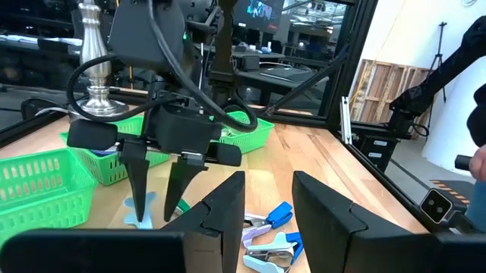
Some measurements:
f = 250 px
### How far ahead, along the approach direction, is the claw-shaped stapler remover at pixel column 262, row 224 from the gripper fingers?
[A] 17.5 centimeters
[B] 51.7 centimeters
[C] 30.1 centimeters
[A]

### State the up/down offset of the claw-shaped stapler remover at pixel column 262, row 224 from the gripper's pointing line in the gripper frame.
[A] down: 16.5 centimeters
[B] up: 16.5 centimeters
[A]

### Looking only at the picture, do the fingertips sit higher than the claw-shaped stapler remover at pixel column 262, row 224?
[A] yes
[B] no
[A]

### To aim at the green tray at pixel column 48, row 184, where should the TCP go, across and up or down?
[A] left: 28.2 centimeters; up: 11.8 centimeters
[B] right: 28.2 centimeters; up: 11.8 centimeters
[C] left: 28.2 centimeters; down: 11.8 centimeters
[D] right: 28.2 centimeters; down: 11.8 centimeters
[C]

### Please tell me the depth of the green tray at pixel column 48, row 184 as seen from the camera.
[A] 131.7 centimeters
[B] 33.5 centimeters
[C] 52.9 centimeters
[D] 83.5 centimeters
[B]

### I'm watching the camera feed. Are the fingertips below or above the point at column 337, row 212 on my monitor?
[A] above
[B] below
[A]

